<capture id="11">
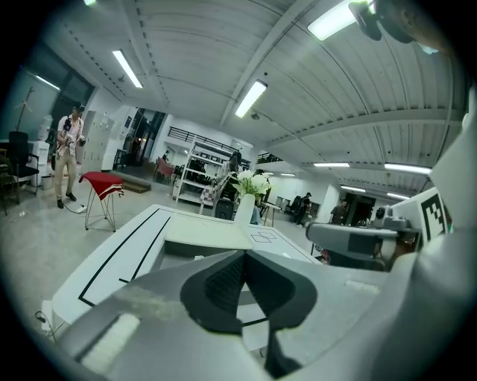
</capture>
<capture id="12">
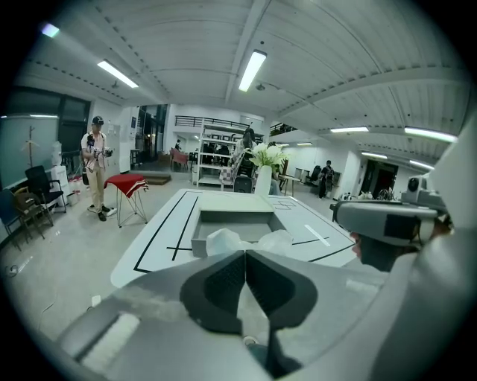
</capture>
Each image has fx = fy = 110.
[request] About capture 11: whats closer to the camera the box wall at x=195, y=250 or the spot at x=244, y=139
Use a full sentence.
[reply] Between the box wall at x=195, y=250 and the spot at x=244, y=139, the one more in the foreground is the box wall at x=195, y=250.
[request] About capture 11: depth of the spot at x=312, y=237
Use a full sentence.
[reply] In camera coordinates, the spot at x=312, y=237 has a depth of 0.12 metres.
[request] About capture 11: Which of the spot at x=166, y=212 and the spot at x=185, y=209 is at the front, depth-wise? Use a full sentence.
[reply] Between the spot at x=166, y=212 and the spot at x=185, y=209, the one more in the foreground is the spot at x=166, y=212.
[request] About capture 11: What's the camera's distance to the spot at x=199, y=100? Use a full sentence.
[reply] The z-distance from the camera to the spot at x=199, y=100 is 2.29 metres.
